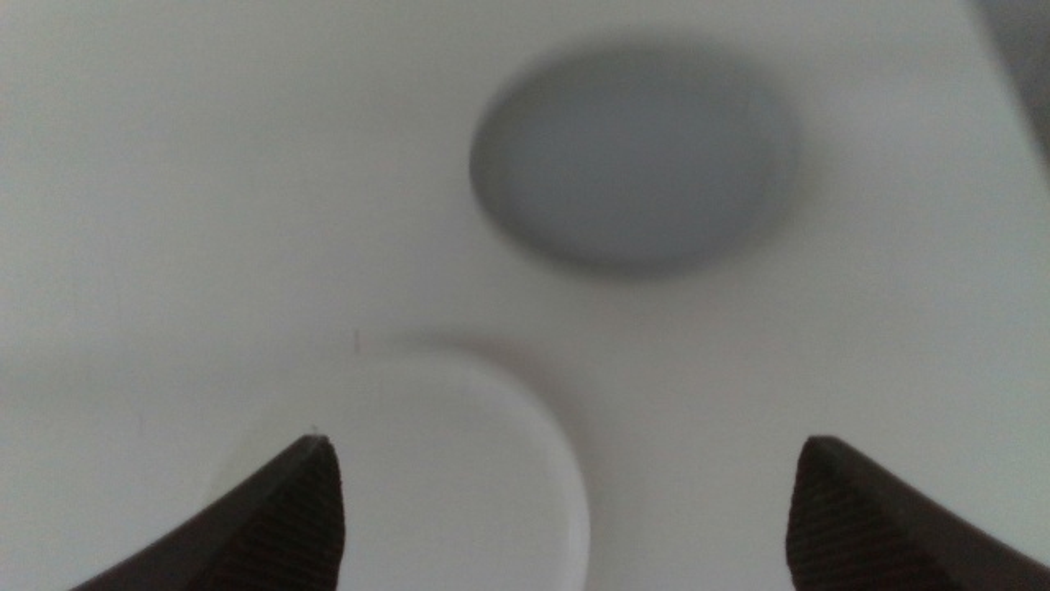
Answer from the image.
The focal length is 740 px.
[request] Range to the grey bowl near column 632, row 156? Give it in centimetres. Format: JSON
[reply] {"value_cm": 43.8}
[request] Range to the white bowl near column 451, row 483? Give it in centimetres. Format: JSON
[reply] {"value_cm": 35.7}
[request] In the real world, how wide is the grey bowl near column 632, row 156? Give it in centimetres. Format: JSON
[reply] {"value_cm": 19.2}
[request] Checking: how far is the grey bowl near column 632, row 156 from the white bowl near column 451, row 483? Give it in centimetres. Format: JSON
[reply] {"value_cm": 21.5}
